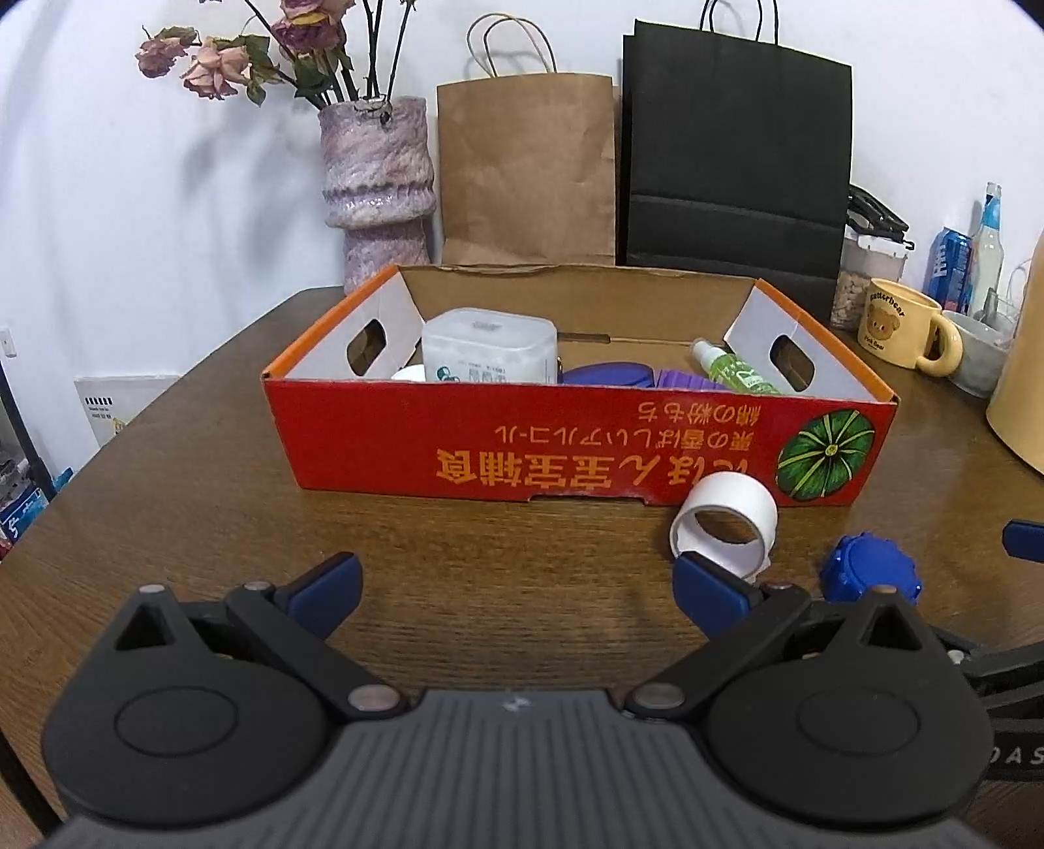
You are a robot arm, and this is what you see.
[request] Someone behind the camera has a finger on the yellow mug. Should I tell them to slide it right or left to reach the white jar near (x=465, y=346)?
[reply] Left.
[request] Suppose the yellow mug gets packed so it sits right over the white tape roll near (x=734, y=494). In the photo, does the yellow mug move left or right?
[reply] Left.
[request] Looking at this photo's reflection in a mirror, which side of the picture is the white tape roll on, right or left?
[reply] Left.
